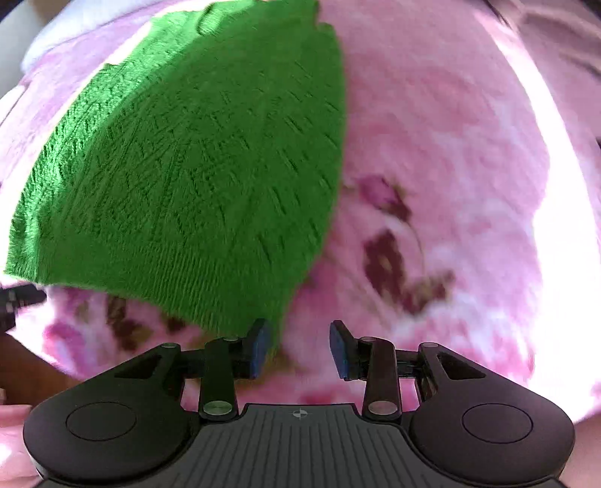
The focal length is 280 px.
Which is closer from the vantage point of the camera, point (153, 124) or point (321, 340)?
point (321, 340)

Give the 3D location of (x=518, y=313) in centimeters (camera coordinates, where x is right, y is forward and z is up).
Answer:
(18.1, 18.0, -4.0)

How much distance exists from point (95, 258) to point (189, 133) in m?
0.147

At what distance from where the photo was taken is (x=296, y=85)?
257 millimetres

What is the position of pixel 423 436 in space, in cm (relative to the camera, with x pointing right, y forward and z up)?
(2.6, 4.7, -3.6)

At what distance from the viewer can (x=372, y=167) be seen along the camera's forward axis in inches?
8.71

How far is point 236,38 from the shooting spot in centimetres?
29.8

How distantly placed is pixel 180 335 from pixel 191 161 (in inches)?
5.84

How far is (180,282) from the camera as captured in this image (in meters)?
0.195

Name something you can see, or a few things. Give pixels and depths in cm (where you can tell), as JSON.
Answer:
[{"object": "pale ribbed cover", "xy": [63, 26]}, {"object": "green knitted vest", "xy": [195, 169], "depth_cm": 22.2}, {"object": "neckline", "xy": [225, 16]}]

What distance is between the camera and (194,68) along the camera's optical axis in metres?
0.277

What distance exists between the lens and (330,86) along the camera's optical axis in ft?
0.841

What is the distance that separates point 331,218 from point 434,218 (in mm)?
84

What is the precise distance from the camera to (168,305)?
192 millimetres

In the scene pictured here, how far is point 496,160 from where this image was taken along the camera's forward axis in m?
0.219

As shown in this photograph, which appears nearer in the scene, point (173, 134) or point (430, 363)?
point (430, 363)

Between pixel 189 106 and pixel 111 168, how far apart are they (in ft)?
0.345
